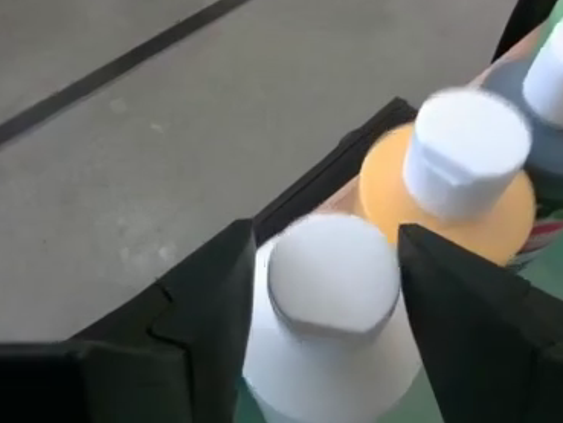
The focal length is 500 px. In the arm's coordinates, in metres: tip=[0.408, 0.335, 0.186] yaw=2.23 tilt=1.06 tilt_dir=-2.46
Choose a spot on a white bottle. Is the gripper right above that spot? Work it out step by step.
White bottle: pixel (333, 312)
Where the gripper would land: (327, 242)
Offset right in the image ≈ 0.000 m
Offset up in the image ≈ -0.018 m
Image right, in the arm's axes = (cos(yaw), sin(yaw)) = (cos(2.23), sin(2.23)) = (-0.612, 0.790)
Image up, in the arm's axes = (-sin(yaw), cos(yaw)) = (-0.790, -0.612)
Move = offset right · image right + offset up · image up = 0.000 · (-0.612, 0.790) + (-0.018) · (-0.790, -0.612) = (0.014, 0.011) m
Goal = tip + move = (0.408, 0.335) + (0.014, 0.011) = (0.422, 0.346) m
Distance to move = √(0.014² + 0.011²) = 0.018 m
Lined up (within 0.02 m)? 0.018 < 0.02, so yes
